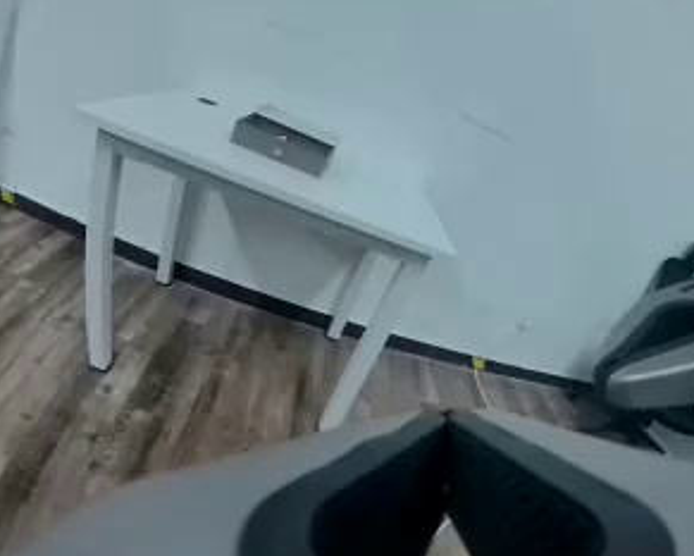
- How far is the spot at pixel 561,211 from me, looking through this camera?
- 46.7 inches.
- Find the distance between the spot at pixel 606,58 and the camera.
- 35.0 inches.
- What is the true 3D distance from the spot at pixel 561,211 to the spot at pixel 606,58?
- 23.7 inches.
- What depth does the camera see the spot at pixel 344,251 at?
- 51.5 inches.
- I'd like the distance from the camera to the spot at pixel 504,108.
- 40.0 inches.
